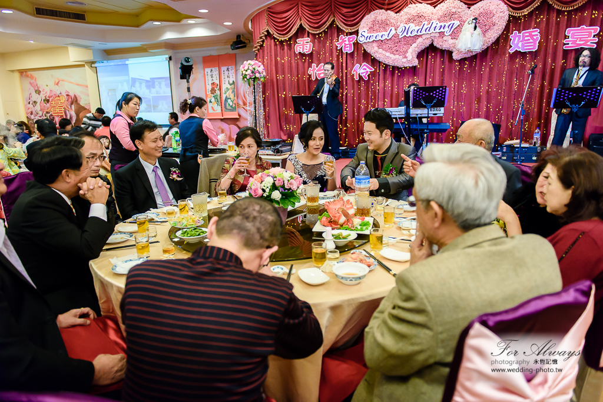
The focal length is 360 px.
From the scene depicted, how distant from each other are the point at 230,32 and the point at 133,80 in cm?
361

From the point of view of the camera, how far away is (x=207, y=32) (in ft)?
28.0

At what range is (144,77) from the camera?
397 inches

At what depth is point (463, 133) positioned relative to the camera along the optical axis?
2.46m

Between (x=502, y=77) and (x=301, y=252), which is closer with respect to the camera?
(x=301, y=252)

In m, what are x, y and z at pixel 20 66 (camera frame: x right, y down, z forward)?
(-9.07, -4.34, 11.54)

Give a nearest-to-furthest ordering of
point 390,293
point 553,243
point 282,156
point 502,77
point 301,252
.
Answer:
point 390,293 → point 553,243 → point 301,252 → point 282,156 → point 502,77

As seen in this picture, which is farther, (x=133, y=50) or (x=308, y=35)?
(x=133, y=50)

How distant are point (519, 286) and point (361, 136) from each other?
710 cm

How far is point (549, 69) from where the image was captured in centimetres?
623

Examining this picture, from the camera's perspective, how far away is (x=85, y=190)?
1.86 meters

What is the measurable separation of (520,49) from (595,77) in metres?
1.24

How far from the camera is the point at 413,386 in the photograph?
0.95m

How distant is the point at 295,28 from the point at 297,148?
8.81 ft

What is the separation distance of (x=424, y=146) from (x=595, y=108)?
2913 millimetres

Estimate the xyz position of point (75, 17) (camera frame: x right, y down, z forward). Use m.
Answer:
(-5.07, -4.11, 7.99)

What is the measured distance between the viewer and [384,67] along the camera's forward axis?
7309 mm

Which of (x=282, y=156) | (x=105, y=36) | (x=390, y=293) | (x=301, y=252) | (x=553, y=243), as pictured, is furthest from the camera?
(x=105, y=36)

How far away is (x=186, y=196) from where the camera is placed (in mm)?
3164

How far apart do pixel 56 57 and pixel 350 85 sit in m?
9.55

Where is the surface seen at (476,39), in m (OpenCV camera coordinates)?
(3.09, -2.85, 6.30)

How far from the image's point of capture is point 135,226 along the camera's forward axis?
231cm

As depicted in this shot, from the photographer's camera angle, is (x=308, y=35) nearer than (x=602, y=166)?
No
